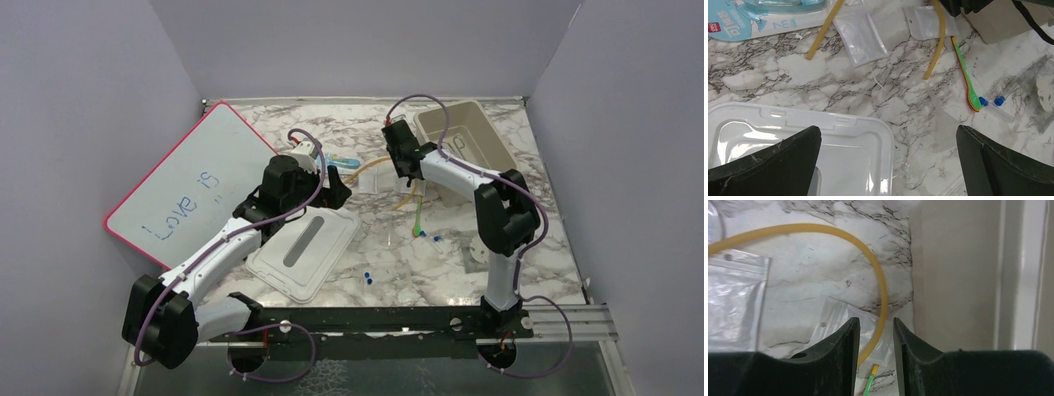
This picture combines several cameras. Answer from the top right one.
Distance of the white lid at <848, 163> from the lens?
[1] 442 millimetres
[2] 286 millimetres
[2] 286 millimetres
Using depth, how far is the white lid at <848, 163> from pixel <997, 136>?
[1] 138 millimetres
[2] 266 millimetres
[2] 266 millimetres
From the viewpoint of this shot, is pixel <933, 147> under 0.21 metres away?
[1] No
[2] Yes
[1] No
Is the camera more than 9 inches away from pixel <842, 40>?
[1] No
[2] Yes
[2] Yes
